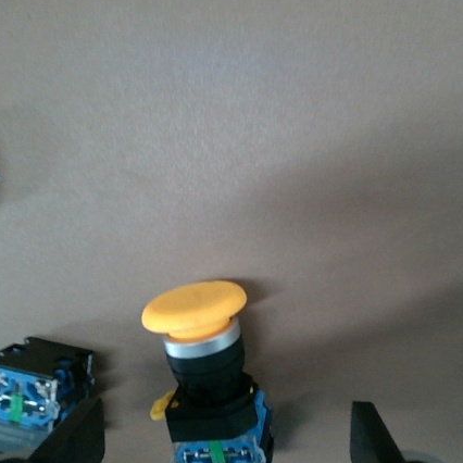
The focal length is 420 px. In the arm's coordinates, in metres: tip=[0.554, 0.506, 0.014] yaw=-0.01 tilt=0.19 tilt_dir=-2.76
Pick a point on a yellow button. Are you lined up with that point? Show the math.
Yellow button: at (203, 380)
Where the gripper would land: (231, 410)
Gap right in the image ≈ -0.007 m
Gap up in the image ≈ 0.018 m
Image right, in the arm's axes = (cos(yaw), sin(yaw)) = (cos(-0.01), sin(-0.01)) = (1.000, -0.010)
Image up, in the arm's axes = (-sin(yaw), cos(yaw)) = (0.010, 1.000)
Move = gap right * image right + gap up * image up = -0.007 * (1.000, -0.010) + 0.018 * (0.010, 1.000) = (-0.007, 0.018) m
Target = tip + move = (0.554, 0.506) + (-0.007, 0.018) = (0.547, 0.524) m
Length of the move = sqrt((-0.007)^2 + 0.018^2) = 0.019 m
Lined up (within 0.02 m)? 0.019 < 0.02, so yes
